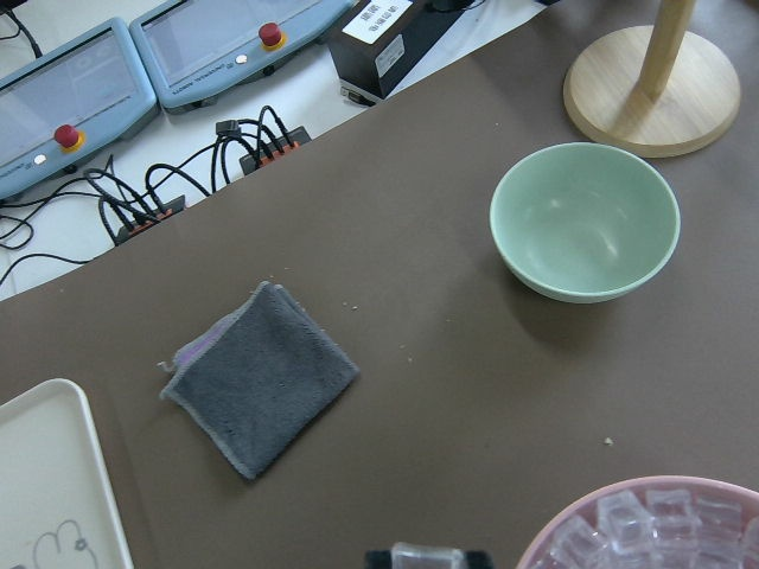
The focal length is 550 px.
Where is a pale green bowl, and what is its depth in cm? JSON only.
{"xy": [586, 218], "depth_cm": 45.4}
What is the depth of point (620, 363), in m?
0.414
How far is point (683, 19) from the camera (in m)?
0.424
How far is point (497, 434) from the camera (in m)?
0.409
